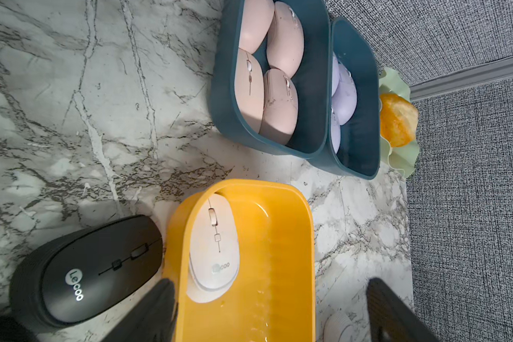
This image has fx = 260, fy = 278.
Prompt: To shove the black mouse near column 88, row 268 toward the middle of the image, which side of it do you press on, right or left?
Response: left

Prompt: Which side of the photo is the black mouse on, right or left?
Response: left

